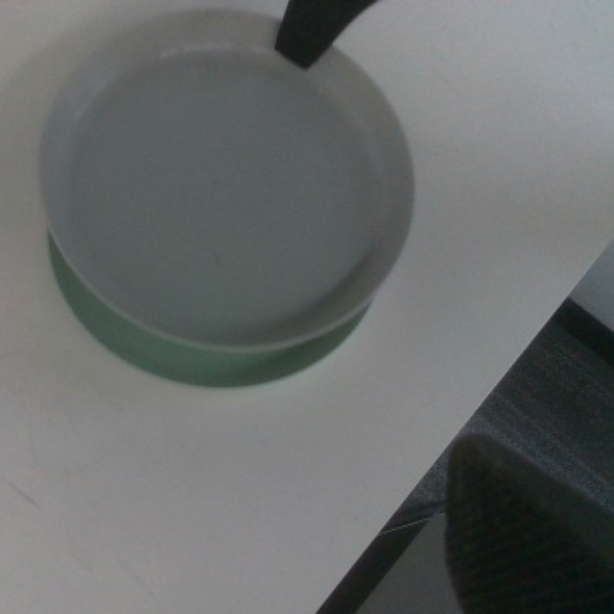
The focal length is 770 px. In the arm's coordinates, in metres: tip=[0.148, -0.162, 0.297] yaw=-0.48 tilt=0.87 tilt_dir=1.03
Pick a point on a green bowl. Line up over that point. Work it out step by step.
Green bowl: at (210, 362)
Going straight down, the gripper lands: below the image
Offset right in the image ≈ 0.018 m
Offset up in the image ≈ 0.129 m
Image right, in the arm's axes = (cos(yaw), sin(yaw)) = (cos(-0.48), sin(-0.48)) = (0.887, -0.462)
Image up, in the arm's axes = (-sin(yaw), cos(yaw)) = (0.462, 0.887)
Move = offset right × image right + offset up × image up = 0.018 × (0.887, -0.462) + 0.129 × (0.462, 0.887) = (0.076, 0.106) m
Goal = tip + move = (0.148, -0.162) + (0.076, 0.106) = (0.224, -0.056) m
Length of the move = √(0.076² + 0.106²) = 0.130 m
Lined up before moving (within 0.02 m)? 0.130 ≥ 0.02, so no
